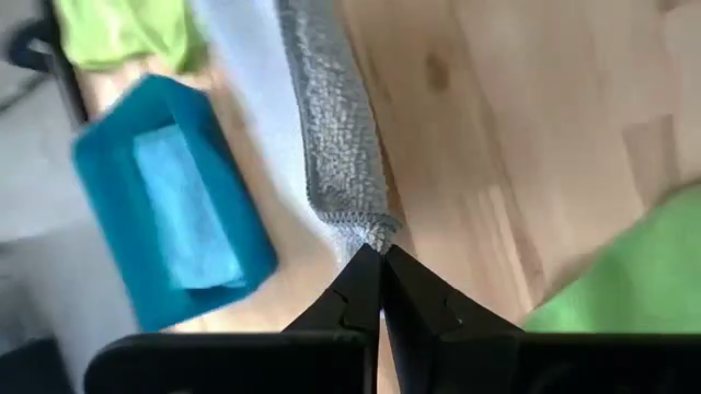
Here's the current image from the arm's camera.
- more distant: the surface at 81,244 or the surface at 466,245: The surface at 81,244.
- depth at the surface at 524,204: 305 mm.
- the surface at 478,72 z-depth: 303 mm.
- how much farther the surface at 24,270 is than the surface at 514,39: 2013 mm.
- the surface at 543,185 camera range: 296 mm.
